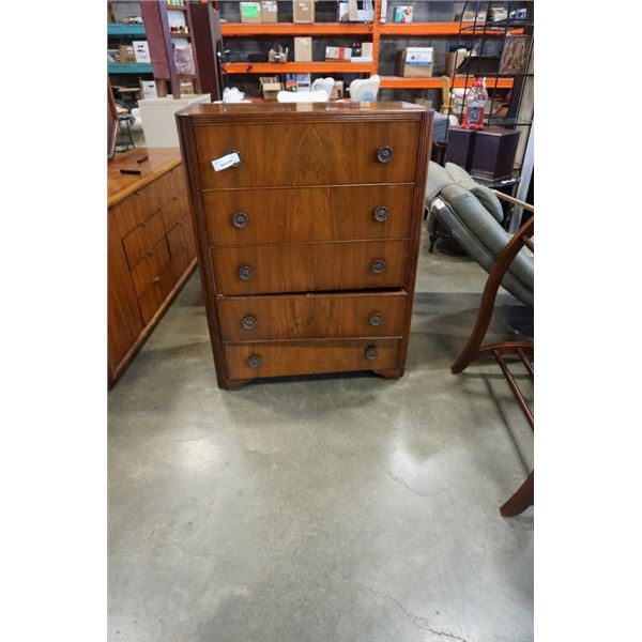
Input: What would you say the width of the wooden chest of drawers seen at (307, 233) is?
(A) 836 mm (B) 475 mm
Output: A
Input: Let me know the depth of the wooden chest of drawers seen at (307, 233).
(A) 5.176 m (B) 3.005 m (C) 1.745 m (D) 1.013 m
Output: C
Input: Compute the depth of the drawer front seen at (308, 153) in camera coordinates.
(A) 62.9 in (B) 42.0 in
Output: A
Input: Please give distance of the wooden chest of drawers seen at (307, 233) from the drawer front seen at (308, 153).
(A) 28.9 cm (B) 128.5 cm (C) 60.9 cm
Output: A
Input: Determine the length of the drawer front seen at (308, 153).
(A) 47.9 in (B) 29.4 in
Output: B
